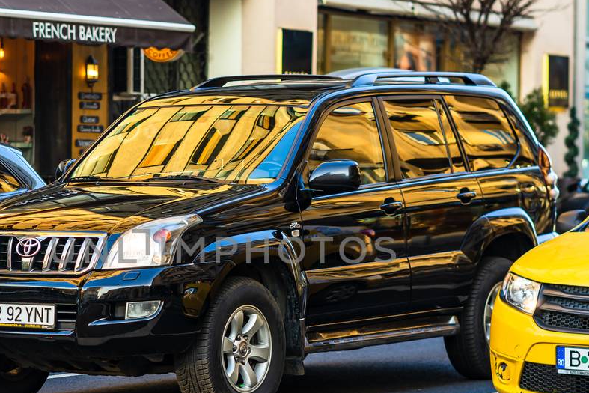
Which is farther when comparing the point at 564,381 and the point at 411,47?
the point at 411,47

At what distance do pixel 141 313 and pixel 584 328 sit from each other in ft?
7.63

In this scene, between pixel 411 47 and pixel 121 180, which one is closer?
pixel 121 180

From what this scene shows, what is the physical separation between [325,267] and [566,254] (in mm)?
1653

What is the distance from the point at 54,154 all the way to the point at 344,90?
548 inches

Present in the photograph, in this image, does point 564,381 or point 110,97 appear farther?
point 110,97

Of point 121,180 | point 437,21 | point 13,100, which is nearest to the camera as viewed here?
point 121,180

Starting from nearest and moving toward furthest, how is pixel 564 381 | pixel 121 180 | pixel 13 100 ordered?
1. pixel 564 381
2. pixel 121 180
3. pixel 13 100

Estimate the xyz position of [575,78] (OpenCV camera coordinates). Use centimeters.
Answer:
(552, -231, 3596)

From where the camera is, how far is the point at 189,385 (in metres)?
10.0

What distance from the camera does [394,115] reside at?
38.8 ft

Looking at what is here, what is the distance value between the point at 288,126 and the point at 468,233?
169 centimetres

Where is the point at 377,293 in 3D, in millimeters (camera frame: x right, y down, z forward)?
(518, 607, 11307)

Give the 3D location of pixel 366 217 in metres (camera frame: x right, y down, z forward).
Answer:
(0.44, 0.13, 11.22)

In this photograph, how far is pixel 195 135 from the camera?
36.9ft

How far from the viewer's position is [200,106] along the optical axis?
1156 centimetres

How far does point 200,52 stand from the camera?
28.0m

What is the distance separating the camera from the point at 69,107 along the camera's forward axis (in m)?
24.8

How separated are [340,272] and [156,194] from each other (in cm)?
132

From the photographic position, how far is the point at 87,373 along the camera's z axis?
10.4 meters

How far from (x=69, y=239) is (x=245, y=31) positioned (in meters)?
18.2

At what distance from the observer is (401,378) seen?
41.8 ft

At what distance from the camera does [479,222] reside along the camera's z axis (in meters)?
12.1
